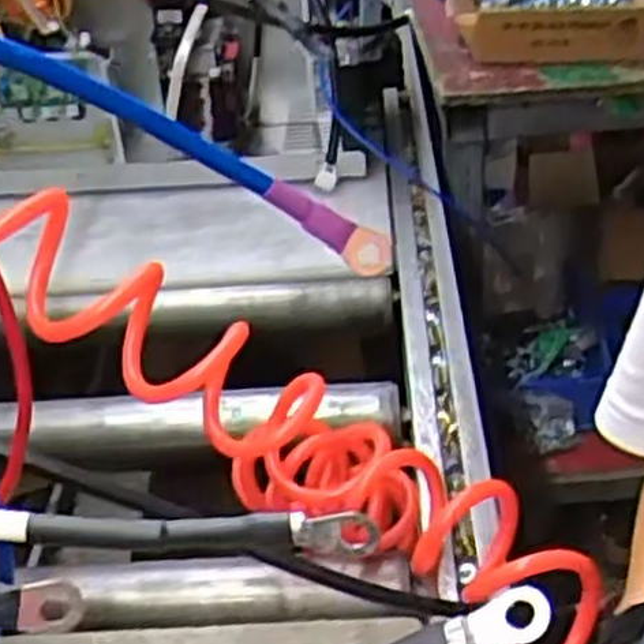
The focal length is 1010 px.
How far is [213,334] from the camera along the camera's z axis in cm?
75.7

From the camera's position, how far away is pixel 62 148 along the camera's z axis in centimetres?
90.5

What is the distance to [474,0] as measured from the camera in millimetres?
1095

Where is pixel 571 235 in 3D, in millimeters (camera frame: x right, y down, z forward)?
(330, -115, 1334)

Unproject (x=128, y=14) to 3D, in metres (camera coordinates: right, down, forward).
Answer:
(-0.182, -0.290, 0.952)

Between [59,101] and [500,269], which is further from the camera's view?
[500,269]

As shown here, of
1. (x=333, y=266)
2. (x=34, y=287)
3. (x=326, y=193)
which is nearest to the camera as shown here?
(x=34, y=287)

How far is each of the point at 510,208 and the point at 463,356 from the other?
39.11 inches

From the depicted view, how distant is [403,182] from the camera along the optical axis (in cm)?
84.0

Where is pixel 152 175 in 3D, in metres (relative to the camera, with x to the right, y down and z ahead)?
(-0.145, -0.125, 0.862)

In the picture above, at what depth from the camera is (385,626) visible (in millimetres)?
464

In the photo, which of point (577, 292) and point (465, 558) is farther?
point (577, 292)

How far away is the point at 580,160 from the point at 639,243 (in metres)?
0.185

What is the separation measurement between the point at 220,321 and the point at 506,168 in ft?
3.162

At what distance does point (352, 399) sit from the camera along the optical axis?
632 mm

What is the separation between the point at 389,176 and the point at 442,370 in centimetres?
25.3

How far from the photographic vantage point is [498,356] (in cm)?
129.0

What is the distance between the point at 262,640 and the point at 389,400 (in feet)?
0.681

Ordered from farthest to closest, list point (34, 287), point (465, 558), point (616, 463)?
point (616, 463) > point (465, 558) > point (34, 287)

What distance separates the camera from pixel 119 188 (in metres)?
0.873

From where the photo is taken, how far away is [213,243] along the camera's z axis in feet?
2.626

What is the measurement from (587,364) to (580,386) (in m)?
0.040

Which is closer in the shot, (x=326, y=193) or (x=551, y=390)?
(x=326, y=193)
